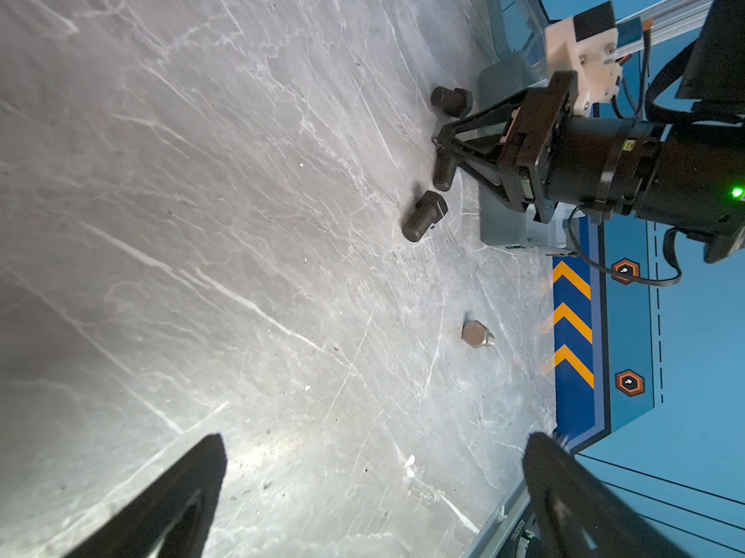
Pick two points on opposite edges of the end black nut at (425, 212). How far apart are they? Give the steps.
Real size ~ 4.3 cm
Opposite edges: (403, 235), (442, 196)
Size in pixels = sqrt((442 - 403)**2 + (235 - 196)**2) = 55 px
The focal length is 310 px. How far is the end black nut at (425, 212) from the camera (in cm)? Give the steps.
Distance from the camera = focal length * real size / size in pixels = 310 * 4.3 / 55 = 24.2 cm
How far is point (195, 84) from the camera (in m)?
0.14
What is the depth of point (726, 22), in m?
0.16
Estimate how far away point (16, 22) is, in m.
0.10
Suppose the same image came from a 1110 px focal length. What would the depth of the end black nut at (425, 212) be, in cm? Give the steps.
Distance from the camera = focal length * real size / size in pixels = 1110 * 4.3 / 55 = 86.8 cm
